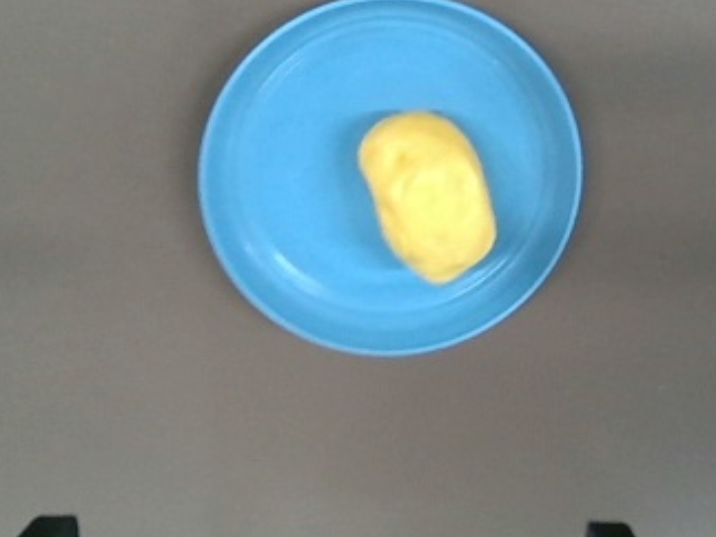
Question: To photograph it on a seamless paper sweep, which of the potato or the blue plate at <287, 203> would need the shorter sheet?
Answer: The potato.

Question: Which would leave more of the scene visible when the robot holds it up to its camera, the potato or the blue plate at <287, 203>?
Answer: The potato.

